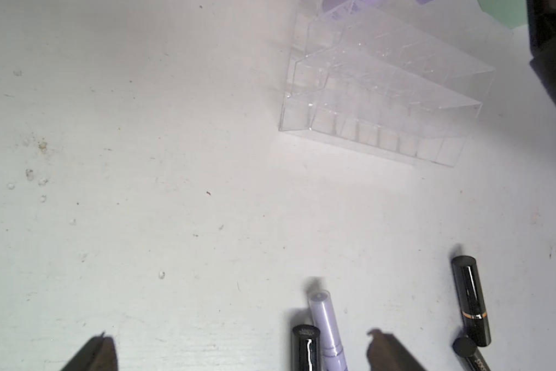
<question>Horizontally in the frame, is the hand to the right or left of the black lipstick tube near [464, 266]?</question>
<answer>Left.</answer>
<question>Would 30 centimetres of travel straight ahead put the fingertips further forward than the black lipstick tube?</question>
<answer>Yep.</answer>
